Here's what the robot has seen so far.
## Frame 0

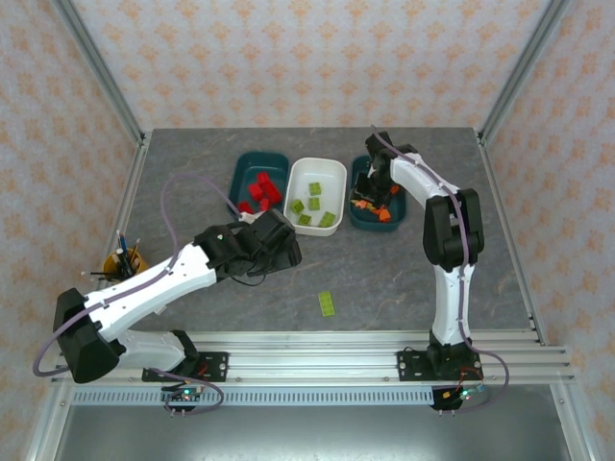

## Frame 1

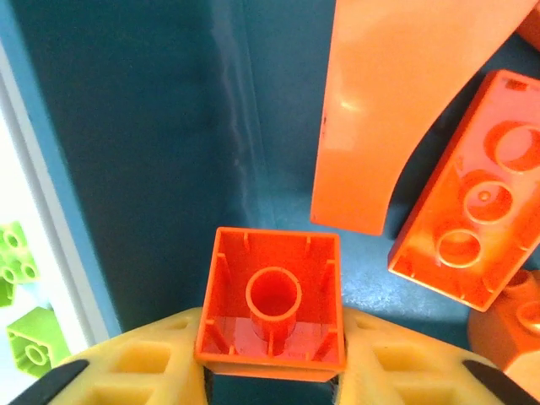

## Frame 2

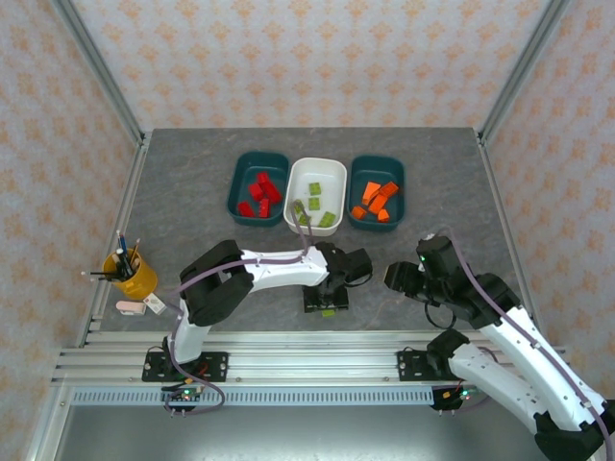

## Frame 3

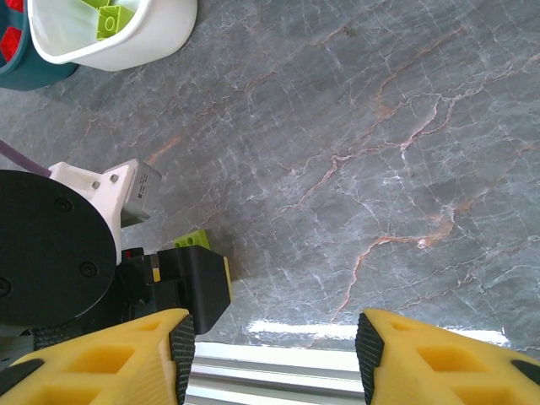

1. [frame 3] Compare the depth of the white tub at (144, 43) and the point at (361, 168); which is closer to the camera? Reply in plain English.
I'd say the point at (361, 168).
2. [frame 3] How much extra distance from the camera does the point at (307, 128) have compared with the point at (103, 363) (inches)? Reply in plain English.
By about 7.1 in.
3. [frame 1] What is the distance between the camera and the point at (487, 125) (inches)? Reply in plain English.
That's 3.5 in.
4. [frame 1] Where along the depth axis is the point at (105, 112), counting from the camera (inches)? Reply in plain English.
Looks like 3.1 in.
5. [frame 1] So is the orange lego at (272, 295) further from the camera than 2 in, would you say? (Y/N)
Y
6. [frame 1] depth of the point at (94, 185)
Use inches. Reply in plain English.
I'd say 2.9 in.
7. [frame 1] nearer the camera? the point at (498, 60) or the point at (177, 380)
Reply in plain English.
The point at (177, 380).
